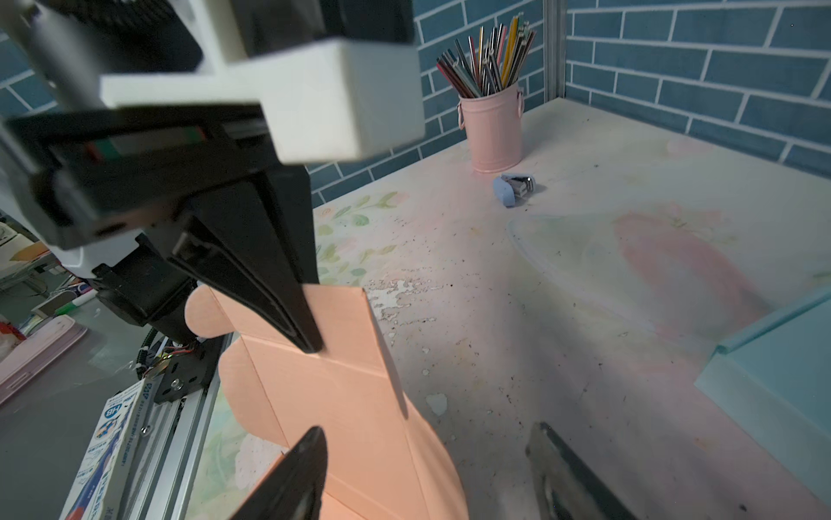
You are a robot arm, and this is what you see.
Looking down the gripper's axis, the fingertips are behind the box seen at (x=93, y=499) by 0.104 metres.
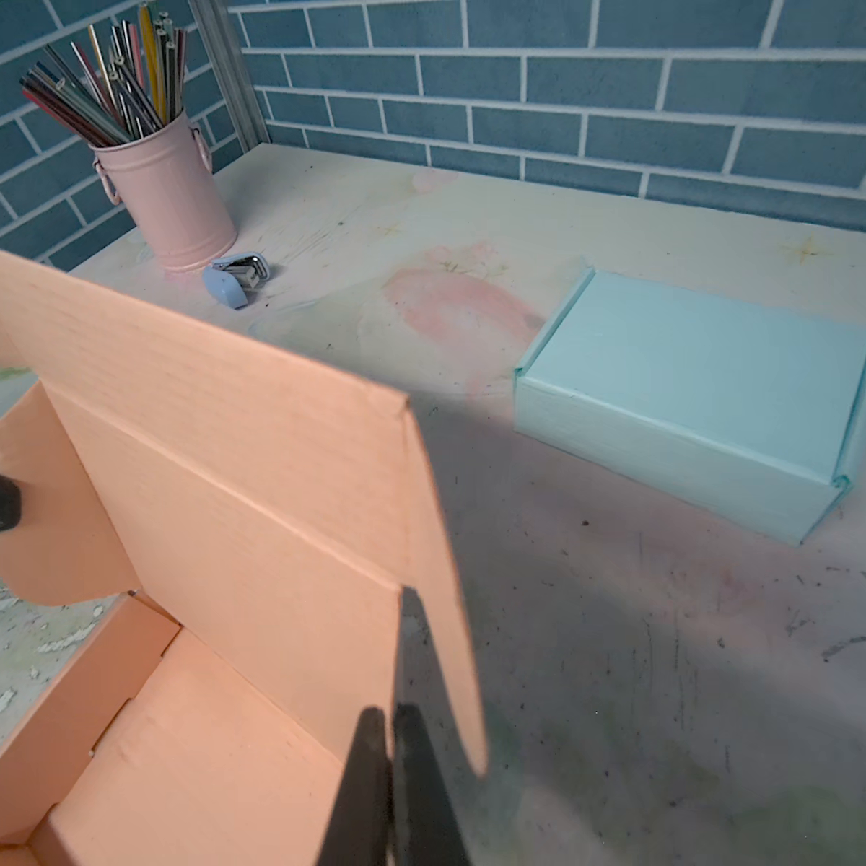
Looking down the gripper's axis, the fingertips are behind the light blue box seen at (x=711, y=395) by 0.167 metres.
